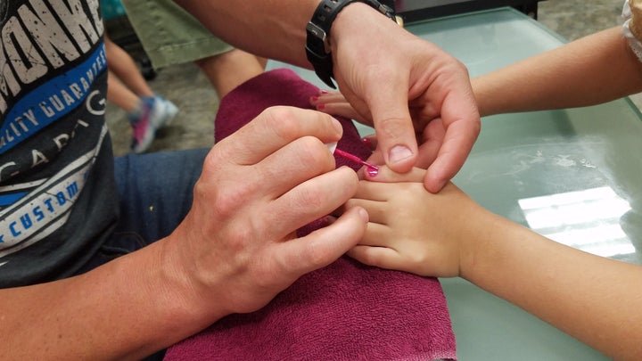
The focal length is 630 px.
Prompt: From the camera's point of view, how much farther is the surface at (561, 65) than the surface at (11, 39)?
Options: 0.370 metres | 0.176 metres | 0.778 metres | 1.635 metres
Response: 0.176 metres

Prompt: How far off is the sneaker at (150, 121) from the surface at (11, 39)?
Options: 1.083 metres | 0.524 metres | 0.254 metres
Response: 1.083 metres

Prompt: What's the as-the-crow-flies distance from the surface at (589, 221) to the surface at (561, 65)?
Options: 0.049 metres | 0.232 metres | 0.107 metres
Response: 0.232 metres

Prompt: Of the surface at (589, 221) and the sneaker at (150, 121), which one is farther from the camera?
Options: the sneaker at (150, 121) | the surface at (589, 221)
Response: the sneaker at (150, 121)

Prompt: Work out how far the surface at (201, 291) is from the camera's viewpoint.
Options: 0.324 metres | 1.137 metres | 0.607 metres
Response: 0.607 metres

